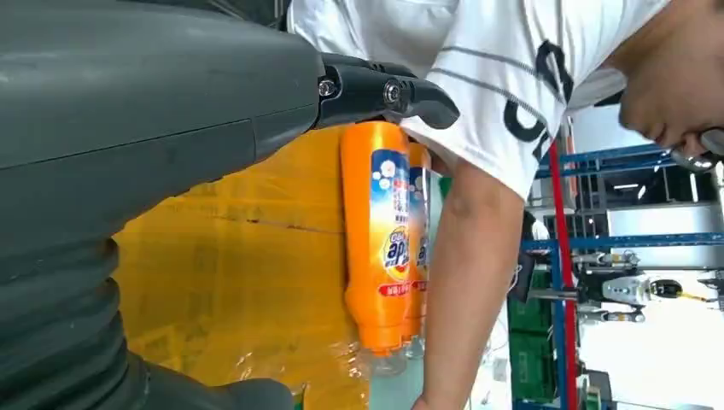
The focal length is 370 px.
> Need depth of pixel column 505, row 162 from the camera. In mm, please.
340 mm
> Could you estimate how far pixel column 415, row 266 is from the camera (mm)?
466 mm
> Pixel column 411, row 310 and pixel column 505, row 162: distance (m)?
0.219 m
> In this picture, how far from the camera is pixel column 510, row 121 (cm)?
33.5 cm
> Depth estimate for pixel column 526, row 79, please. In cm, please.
33.0 cm
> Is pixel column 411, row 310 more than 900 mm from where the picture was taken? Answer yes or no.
no
